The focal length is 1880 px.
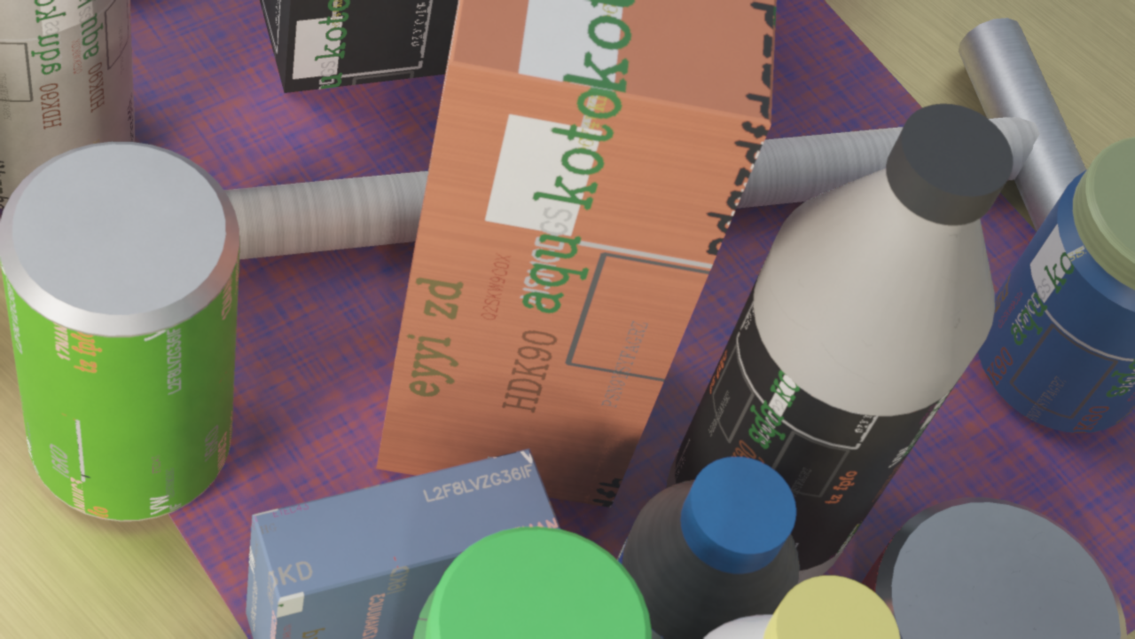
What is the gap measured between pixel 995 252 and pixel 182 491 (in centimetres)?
32.7

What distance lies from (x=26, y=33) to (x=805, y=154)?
0.288 metres

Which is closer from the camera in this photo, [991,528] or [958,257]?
[958,257]

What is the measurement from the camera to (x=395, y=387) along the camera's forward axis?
0.587 m

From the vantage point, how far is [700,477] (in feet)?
1.718

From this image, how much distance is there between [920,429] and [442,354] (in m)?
0.145

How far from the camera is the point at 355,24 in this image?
689 millimetres

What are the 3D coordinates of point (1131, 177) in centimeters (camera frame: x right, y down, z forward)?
(18.7, -4.7, 62.3)

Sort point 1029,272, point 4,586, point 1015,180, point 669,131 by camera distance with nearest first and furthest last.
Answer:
point 669,131 < point 4,586 < point 1029,272 < point 1015,180

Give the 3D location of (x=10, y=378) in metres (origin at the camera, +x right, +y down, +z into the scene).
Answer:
(-0.187, 0.020, 0.630)

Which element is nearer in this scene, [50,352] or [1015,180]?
[50,352]

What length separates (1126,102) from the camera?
2.579 feet

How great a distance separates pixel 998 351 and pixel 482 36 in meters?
0.290

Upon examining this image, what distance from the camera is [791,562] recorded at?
0.544 metres

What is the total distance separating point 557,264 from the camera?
1.718 ft

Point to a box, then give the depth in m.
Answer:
(571, 227), 0.509 m

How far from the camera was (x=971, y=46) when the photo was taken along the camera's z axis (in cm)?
76.2

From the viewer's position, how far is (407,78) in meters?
0.725
